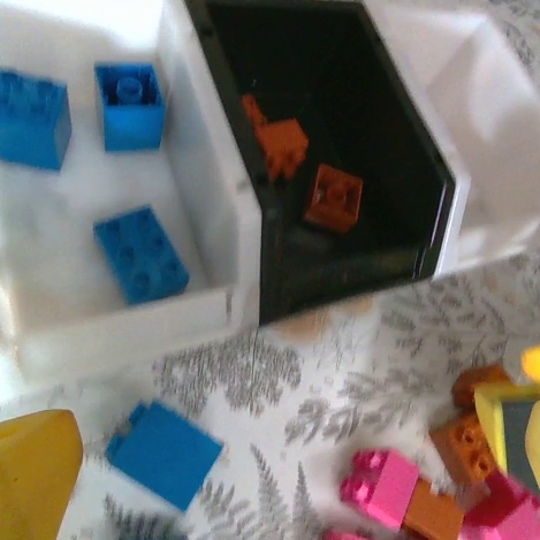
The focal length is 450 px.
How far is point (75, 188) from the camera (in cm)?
25.4
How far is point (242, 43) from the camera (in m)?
0.274
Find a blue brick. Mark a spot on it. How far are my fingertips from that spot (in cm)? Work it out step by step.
Where the fingertips would meet: pixel (302, 428), depth ≈ 9.4 cm
Blue brick: pixel (165, 451), depth ≈ 19.2 cm
Forward = object depth - fingertip depth = 19.2 - 9.4 = 9.8 cm
Right of the fingertips ≈ -5.7 cm
Down from the fingertips ≈ 4.7 cm
Straight-line distance = √(forward² + right² + down²) = √(9.8² + (-5.7)² + 4.7²) = 12.3 cm
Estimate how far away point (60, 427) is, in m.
0.088
